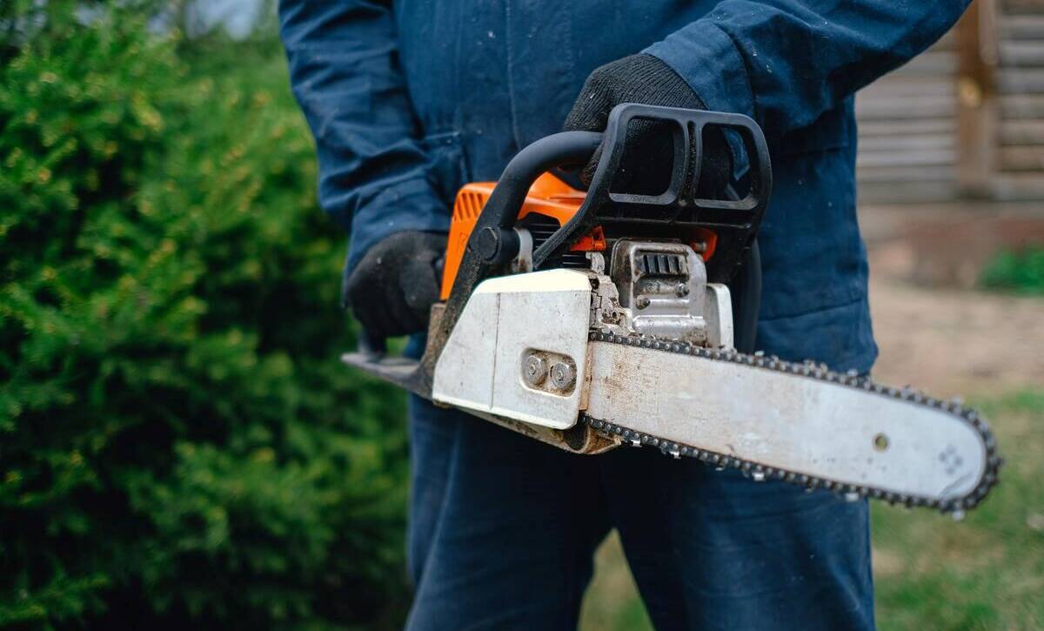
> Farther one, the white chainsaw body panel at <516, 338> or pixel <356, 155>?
pixel <356, 155>
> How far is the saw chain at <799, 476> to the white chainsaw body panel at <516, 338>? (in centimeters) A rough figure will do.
27 cm
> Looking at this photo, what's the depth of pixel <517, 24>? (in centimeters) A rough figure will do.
126 cm
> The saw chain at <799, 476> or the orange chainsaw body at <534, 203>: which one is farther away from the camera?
the orange chainsaw body
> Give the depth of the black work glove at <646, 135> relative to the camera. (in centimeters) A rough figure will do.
110 cm
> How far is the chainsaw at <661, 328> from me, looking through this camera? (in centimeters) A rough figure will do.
111 cm
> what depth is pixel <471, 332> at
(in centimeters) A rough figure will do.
118 cm
